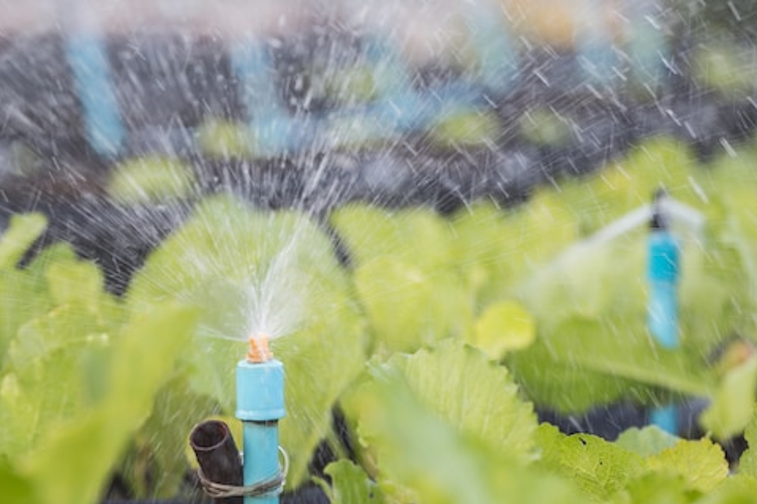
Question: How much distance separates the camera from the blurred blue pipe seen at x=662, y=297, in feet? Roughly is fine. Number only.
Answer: 5

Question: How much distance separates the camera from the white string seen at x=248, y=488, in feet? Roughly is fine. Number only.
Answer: 3

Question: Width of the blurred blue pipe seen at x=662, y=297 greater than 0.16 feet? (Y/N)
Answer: N.

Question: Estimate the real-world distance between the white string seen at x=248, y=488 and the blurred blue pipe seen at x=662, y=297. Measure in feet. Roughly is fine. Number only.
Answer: 2

